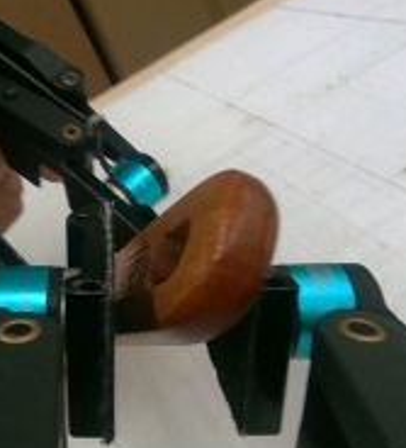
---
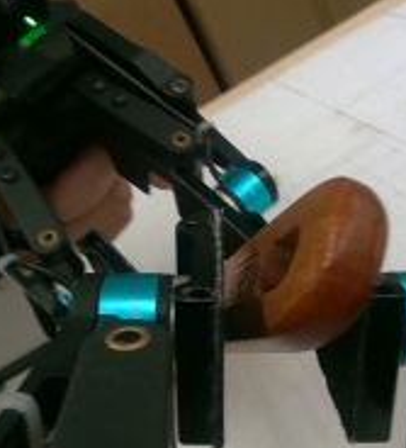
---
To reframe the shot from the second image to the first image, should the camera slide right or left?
right
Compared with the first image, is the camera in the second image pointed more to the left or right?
left
